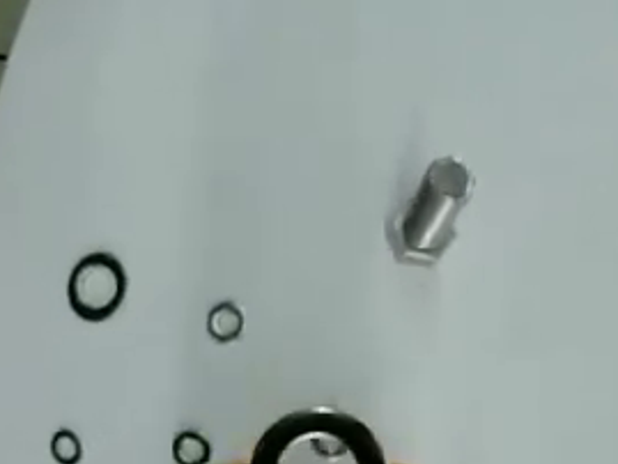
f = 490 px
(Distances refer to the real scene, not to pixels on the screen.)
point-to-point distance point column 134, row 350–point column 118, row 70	6.7 inches
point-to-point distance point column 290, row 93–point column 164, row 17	4.2 inches
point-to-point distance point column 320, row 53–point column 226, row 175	3.6 inches
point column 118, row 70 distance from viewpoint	10.7 inches
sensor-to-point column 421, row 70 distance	10.4 inches
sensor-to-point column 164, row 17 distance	11.2 inches
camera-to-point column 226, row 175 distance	9.7 inches
